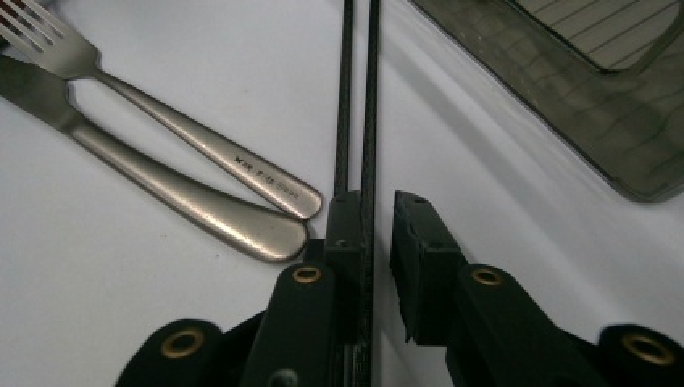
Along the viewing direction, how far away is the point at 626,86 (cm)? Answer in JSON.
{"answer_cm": 10.0}
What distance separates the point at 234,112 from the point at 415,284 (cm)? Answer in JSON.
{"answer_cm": 11.0}
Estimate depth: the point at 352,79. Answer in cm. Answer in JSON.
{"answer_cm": 15.0}
